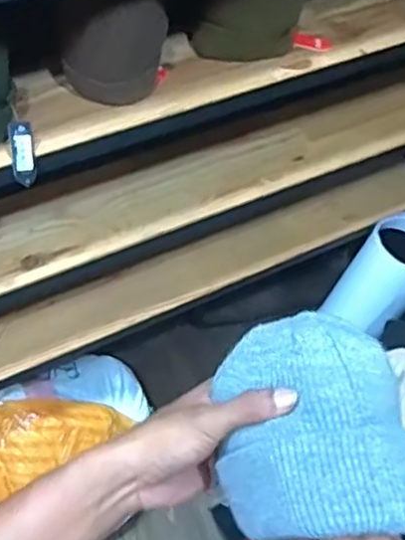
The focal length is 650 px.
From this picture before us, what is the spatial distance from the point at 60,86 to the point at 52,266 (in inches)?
10.32

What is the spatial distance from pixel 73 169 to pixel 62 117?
27.3cm

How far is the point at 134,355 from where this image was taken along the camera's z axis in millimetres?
1985

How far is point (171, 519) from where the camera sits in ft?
4.99

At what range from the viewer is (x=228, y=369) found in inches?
18.44

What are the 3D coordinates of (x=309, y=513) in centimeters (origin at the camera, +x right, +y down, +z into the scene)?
(6.2, 14.5, 38.7)

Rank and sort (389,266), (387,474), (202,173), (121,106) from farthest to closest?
(389,266)
(202,173)
(121,106)
(387,474)

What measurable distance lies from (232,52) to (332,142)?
0.32m

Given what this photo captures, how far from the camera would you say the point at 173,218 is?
3.331 ft

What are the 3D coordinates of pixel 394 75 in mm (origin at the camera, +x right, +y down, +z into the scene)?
(369, -381, 1351)

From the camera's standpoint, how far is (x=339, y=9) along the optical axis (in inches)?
42.64

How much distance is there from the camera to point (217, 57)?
0.95 metres

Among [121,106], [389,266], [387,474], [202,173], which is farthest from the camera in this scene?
[389,266]

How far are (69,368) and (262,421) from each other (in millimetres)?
1067

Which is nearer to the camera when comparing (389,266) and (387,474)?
(387,474)

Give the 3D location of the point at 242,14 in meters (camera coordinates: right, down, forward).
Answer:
(0.051, -0.354, 0.929)

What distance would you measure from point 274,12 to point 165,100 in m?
0.21

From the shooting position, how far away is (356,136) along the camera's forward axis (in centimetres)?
121.7

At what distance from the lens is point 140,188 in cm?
109.7

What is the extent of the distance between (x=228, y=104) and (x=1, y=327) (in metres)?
0.55

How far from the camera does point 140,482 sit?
44.1cm

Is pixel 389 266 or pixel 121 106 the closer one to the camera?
pixel 121 106

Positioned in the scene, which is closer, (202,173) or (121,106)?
(121,106)
